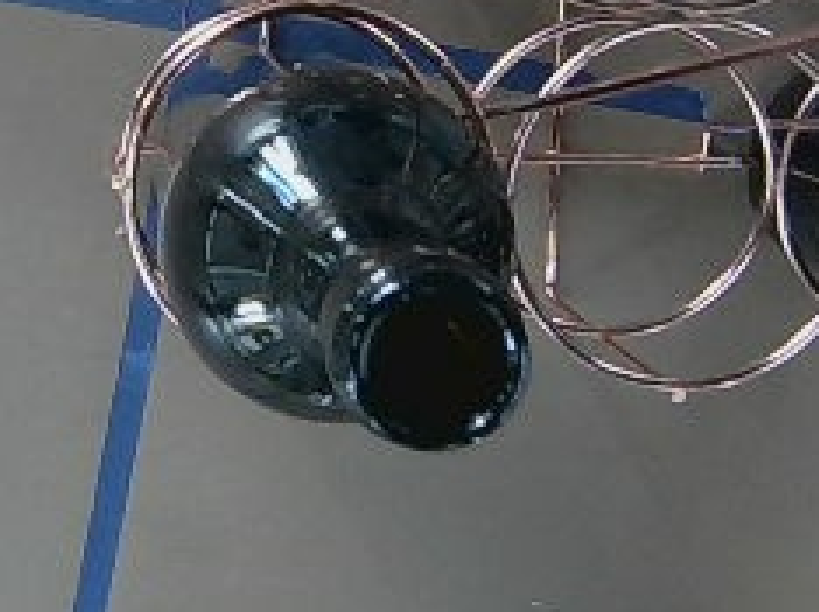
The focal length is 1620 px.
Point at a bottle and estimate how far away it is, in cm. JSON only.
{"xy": [334, 225], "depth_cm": 29.4}
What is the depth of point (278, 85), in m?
0.335
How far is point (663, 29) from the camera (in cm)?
46.9
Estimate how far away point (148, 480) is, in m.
0.484
